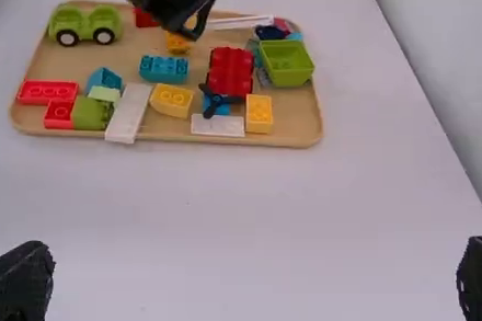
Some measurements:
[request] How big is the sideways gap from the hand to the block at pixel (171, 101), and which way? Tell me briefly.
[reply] It comes to 10.7 cm to the left.
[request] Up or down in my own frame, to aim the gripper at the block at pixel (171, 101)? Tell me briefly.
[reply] The gripper should go down.
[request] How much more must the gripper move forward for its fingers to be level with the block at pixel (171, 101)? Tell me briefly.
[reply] I'd say 40.8 cm.
